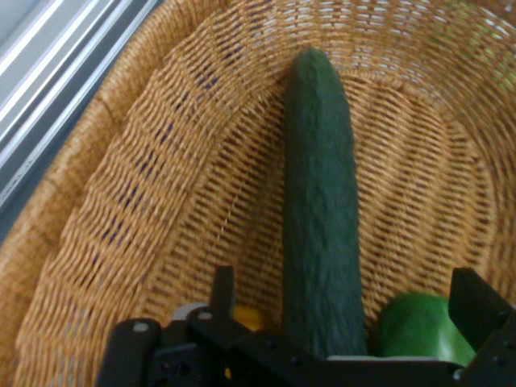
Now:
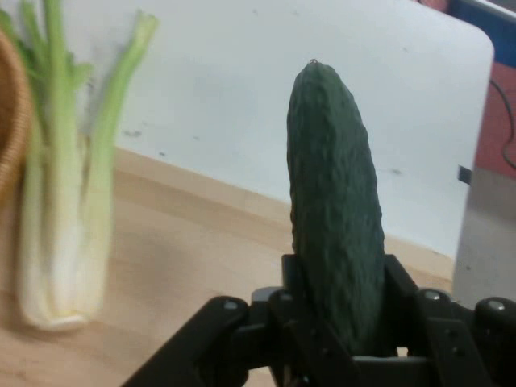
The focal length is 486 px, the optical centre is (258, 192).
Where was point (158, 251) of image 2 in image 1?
out of view
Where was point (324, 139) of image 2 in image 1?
moved
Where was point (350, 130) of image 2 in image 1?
moved
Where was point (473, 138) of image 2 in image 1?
out of view
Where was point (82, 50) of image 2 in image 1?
out of view
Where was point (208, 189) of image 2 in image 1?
out of view
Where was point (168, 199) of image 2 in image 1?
out of view
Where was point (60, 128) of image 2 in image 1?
out of view
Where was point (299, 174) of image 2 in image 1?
moved
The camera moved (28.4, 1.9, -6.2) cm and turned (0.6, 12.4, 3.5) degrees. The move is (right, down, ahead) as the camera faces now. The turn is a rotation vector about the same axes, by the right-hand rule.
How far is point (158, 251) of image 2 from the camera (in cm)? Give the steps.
In image 1: out of view, so can't triangulate
Depth ≈ 38.3 cm
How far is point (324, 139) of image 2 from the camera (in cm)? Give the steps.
In image 1: it moved, so can't triangulate
Depth ≈ 16.8 cm
